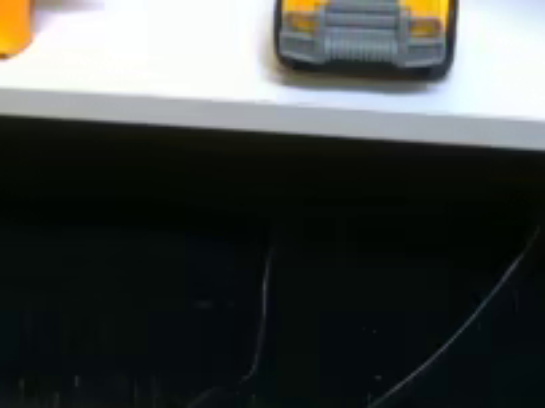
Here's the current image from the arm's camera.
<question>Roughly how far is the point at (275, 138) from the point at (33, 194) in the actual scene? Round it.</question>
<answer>about 12 centimeters</answer>
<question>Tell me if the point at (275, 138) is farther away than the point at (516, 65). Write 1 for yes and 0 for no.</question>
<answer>1</answer>
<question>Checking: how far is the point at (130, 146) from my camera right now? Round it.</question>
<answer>about 45 centimeters</answer>
